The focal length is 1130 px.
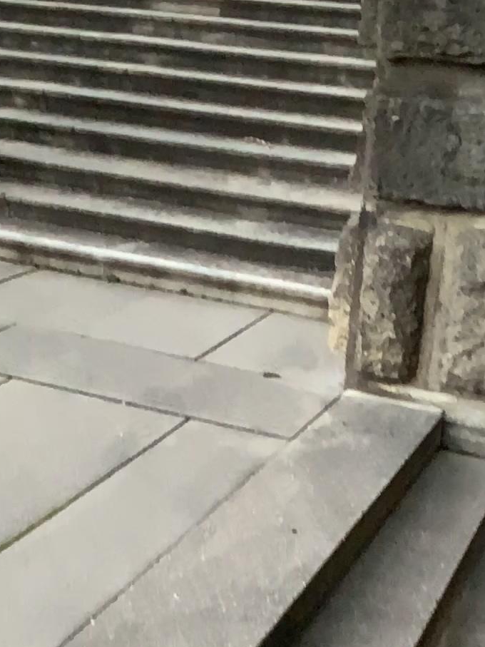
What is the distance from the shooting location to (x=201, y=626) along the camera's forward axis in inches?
106

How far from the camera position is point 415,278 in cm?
416

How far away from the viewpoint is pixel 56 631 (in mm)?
2646

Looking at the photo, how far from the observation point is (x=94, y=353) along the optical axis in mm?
4640

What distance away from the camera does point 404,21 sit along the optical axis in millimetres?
3970

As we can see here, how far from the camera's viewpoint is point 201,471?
362 cm

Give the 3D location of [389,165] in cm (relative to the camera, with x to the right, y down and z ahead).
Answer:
(52, -56, 409)

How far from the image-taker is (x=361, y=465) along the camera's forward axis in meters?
3.72

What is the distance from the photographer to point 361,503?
3473mm

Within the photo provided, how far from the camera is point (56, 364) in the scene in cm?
449

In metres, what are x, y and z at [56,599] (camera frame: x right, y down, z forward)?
(-0.46, 0.68, 2.79)
